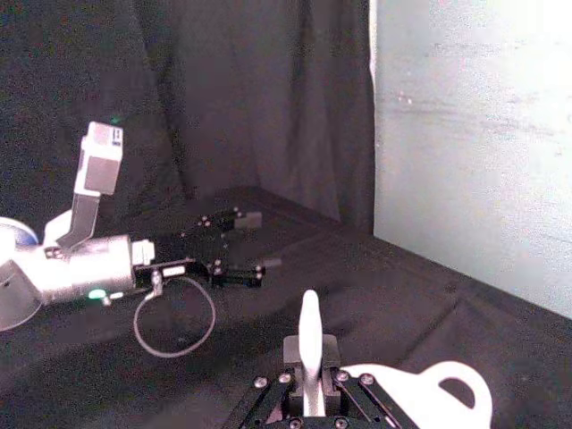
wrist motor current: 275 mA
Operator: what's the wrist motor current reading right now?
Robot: the wrist motor current is 275 mA.
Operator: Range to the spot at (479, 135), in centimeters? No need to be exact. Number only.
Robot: 71
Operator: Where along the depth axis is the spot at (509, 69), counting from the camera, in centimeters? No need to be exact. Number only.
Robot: 63
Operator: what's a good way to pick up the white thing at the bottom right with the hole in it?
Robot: grip it by the looped end
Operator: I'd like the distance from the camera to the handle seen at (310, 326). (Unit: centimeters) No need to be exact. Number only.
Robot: 14
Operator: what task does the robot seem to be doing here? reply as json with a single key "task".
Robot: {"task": "holding or picking up a white object with the gripper"}
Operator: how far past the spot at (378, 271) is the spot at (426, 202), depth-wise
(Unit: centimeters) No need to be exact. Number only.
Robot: 34
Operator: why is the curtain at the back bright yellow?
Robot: the curtain at the back isn't yellow, it's dark, close to black.
